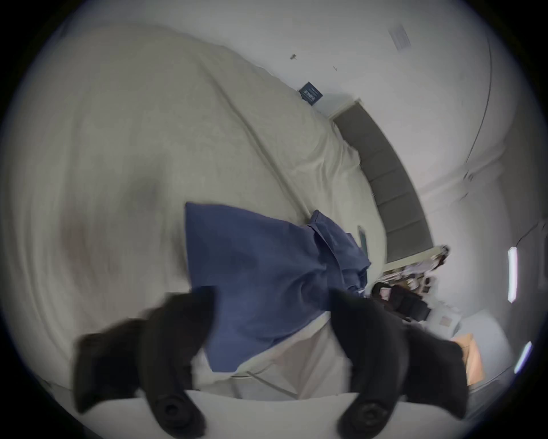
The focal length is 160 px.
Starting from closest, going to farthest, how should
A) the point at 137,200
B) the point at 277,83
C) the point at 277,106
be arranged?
1. the point at 137,200
2. the point at 277,106
3. the point at 277,83

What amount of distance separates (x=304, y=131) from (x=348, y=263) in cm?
46.5

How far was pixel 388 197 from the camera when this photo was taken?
76.9 centimetres

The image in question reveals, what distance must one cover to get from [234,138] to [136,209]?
0.662 feet

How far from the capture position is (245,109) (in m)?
0.32

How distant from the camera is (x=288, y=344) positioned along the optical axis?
0.655 ft

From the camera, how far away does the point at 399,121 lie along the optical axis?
3.827 ft

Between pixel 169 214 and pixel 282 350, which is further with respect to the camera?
pixel 282 350

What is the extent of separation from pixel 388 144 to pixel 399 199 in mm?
366

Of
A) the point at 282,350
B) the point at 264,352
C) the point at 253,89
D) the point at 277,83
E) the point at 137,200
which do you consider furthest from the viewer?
the point at 277,83

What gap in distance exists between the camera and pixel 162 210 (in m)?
0.14

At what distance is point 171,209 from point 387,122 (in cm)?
192.4

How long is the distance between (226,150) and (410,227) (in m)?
0.92

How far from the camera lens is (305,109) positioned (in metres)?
0.71

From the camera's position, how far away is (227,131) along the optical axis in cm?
25.3

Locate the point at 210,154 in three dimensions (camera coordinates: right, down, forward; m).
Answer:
(-0.093, -0.096, 0.212)

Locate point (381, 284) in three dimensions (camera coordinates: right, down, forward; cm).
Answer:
(18.6, 11.2, 22.8)

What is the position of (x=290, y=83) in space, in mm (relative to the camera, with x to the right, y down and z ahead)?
(109, -931, 846)

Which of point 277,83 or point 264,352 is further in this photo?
point 277,83

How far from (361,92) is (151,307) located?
63.25 inches

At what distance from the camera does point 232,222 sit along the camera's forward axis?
0.18 m

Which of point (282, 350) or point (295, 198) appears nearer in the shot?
point (282, 350)

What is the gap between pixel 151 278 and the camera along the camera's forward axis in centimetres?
11.7
